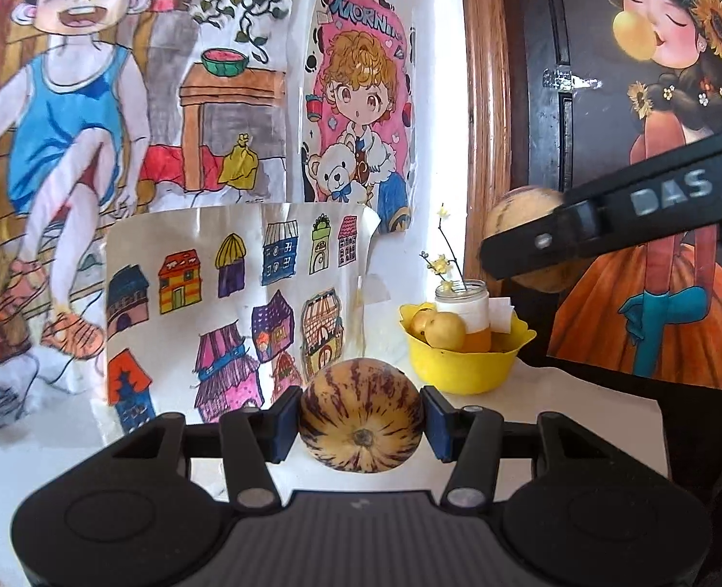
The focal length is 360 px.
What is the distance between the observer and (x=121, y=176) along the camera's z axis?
20.8cm

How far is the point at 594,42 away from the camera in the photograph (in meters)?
0.534

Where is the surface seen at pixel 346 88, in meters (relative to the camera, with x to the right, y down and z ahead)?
(-0.018, -0.253, 0.390)

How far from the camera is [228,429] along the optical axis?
0.284 ft

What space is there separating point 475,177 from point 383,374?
0.535 meters

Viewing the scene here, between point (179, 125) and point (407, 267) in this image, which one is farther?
point (407, 267)

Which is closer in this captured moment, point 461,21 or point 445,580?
point 445,580

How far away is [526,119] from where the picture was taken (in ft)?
2.213

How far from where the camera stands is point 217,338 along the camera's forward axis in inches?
12.03

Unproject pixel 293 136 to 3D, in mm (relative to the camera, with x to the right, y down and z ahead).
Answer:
(-69, -162, 342)

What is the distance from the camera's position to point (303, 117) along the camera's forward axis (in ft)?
1.136

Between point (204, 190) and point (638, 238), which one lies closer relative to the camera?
point (638, 238)

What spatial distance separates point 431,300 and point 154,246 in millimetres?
530

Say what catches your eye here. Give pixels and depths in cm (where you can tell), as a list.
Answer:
- small glass jar (462, 297)
- thin flowering twig (447, 262): 58.2 cm
- striped fruit (361, 415): 12.3 cm
- white tabletop (575, 407): 47.1 cm
- yellow bowl (459, 371): 48.2 cm

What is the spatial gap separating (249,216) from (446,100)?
1.492 feet

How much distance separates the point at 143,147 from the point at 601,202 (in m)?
0.279

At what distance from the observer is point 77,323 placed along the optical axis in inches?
7.83

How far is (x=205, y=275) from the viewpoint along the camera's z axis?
27.9cm
